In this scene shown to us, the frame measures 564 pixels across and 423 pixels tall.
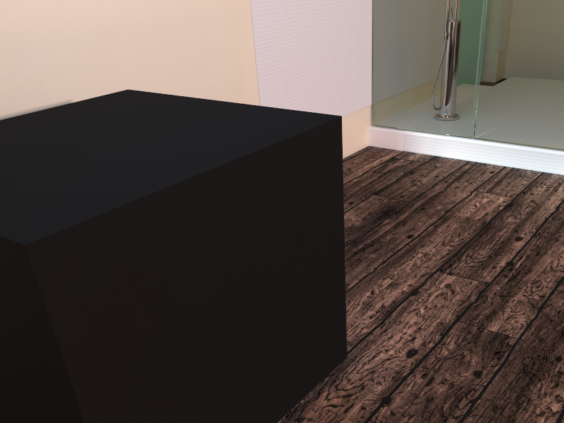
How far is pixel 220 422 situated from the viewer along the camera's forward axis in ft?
4.72

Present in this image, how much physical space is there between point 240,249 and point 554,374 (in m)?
1.07

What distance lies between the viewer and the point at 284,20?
9.98 feet

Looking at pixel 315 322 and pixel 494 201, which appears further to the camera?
pixel 494 201

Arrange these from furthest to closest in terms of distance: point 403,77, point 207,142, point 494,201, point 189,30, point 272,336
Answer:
point 403,77, point 494,201, point 189,30, point 272,336, point 207,142

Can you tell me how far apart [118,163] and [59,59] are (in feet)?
3.47

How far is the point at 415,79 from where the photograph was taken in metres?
3.63

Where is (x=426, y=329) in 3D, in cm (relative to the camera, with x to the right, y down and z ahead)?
(48, 39, 201)

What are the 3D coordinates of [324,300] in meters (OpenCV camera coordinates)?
(0.12, 0.25, 1.69)

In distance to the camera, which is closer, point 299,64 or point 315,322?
point 315,322

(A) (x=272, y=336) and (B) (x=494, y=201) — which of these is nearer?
(A) (x=272, y=336)

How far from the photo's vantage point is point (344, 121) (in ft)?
12.0

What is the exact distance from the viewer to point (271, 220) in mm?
1399

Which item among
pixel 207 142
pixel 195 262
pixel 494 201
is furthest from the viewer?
pixel 494 201

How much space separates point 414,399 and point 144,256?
3.17 ft

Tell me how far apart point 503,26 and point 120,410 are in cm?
286

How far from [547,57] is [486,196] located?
79 centimetres

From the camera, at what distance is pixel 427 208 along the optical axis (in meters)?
2.96

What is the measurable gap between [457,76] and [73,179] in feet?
9.04

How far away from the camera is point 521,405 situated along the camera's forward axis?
165cm

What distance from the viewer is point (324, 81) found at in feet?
11.2

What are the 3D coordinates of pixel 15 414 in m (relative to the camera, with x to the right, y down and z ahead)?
(-0.57, 0.43, 1.31)

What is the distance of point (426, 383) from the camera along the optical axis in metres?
1.76
